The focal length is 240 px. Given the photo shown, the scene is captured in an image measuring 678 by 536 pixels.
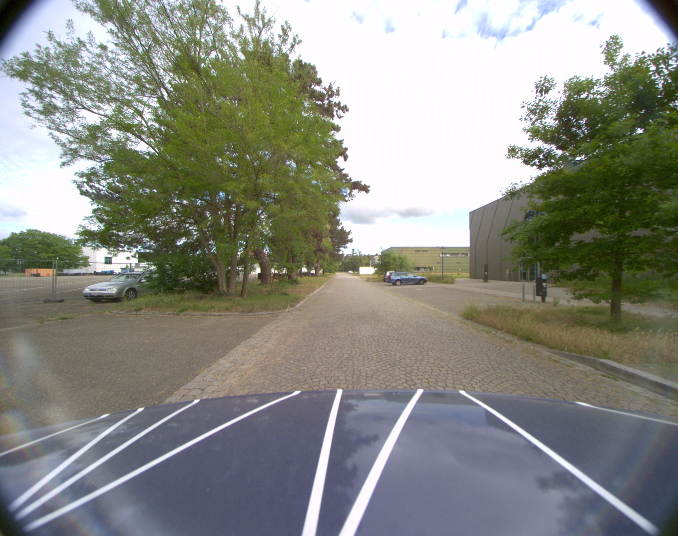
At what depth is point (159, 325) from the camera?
7525 mm

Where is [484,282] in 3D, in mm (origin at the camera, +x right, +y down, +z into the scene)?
(16331, 1389, 27067)

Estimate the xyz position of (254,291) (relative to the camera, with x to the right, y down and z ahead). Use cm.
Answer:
(-570, 142, 1582)

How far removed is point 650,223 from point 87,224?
16242 millimetres

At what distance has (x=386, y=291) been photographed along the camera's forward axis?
20021 millimetres

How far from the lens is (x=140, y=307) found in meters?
8.89

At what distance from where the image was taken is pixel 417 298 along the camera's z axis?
15.3 meters

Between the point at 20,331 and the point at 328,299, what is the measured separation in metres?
11.2

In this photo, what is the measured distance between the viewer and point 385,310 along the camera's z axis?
10244 mm

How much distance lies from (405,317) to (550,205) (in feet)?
17.6

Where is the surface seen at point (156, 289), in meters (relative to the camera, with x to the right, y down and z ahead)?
(-8.33, 0.86, 10.80)

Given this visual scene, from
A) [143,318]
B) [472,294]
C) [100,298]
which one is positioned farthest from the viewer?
[472,294]

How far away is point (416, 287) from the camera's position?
23267 mm

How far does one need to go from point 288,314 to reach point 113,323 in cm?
559

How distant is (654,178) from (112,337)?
42.8ft

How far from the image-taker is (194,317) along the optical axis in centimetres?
840

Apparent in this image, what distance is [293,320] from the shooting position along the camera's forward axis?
28.1 ft

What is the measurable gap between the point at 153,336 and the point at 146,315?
3101 mm

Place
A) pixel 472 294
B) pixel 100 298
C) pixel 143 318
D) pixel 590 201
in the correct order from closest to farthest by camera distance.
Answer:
pixel 590 201, pixel 143 318, pixel 100 298, pixel 472 294

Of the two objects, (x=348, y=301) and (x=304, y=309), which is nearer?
(x=304, y=309)

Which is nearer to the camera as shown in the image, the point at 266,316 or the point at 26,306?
the point at 266,316

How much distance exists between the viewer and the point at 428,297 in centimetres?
1569
